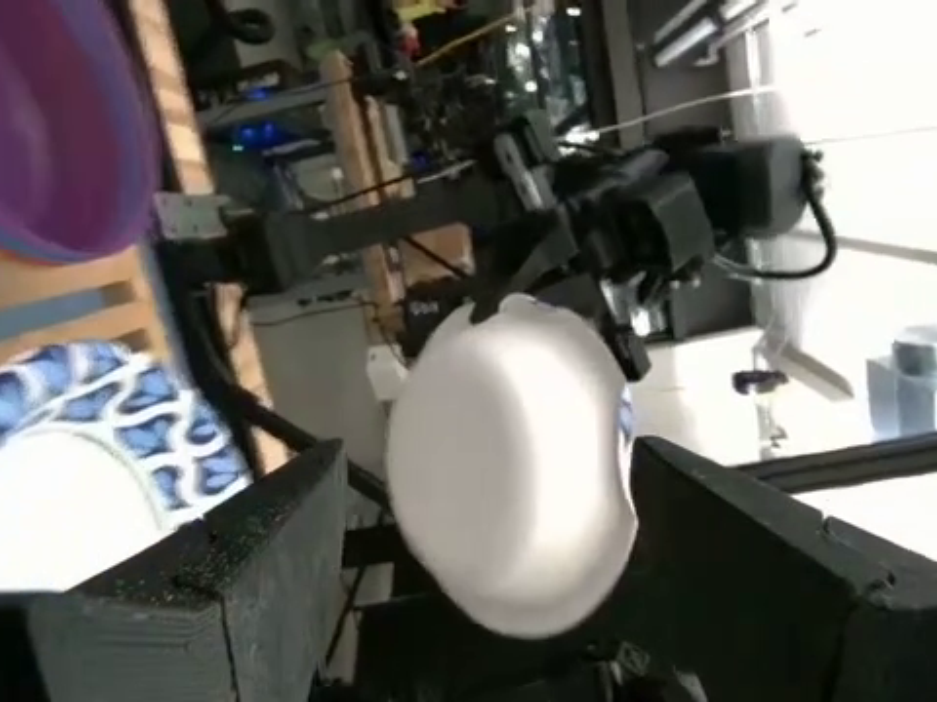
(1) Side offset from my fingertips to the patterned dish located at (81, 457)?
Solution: Something like 16.0 centimetres left.
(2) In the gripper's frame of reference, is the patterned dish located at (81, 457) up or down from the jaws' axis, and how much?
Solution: It's 7.6 centimetres down in the gripper's frame.
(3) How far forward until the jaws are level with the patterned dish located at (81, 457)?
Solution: It's 14.1 centimetres.
